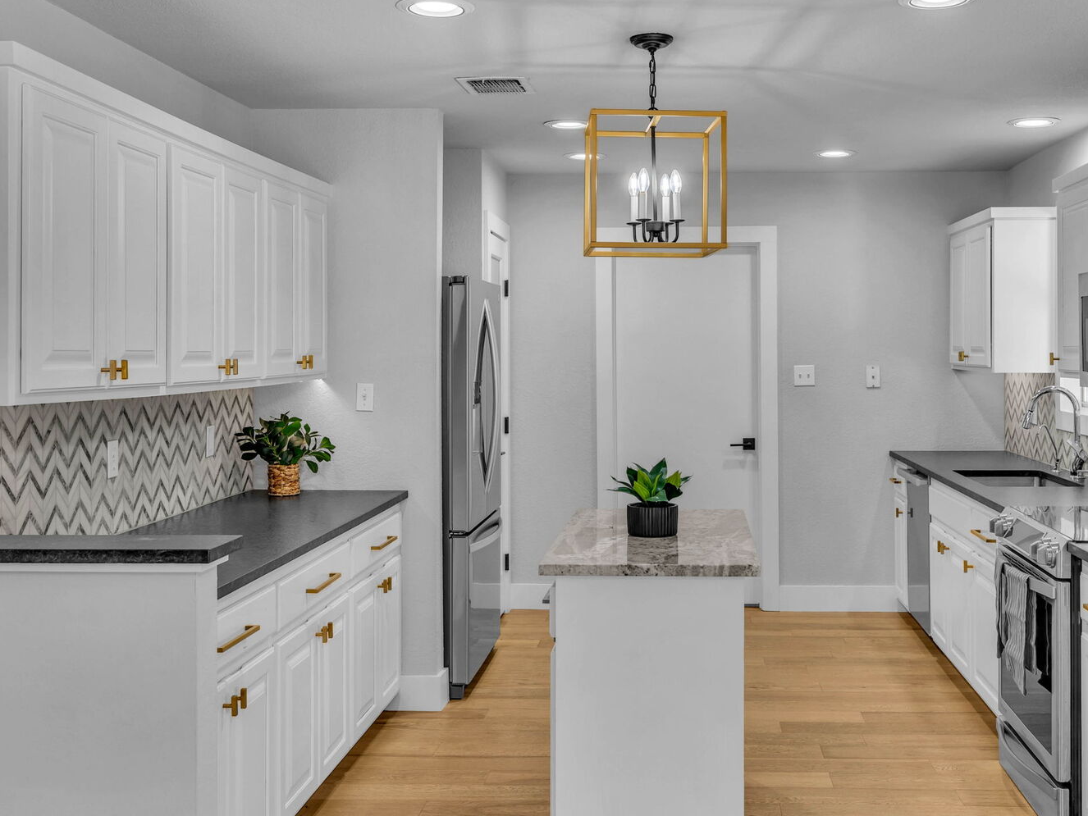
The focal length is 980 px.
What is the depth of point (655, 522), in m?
3.084
